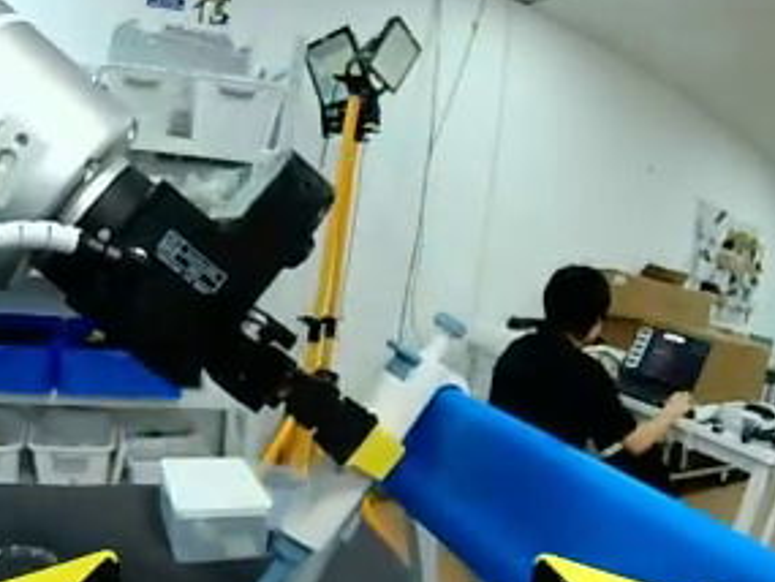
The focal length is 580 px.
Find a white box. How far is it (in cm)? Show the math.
Position in the image: (213, 499)
Edge pixels: (161, 509), (267, 509)
Size in pixels = 267 - 161 = 106 px
Physical size: about 10.9 cm
Distance = focal length * physical size / size in pixels = 580 * 10.9 / 106 = 59.6 cm
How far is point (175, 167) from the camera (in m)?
1.886
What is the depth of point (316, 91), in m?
2.099
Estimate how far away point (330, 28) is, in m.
2.275
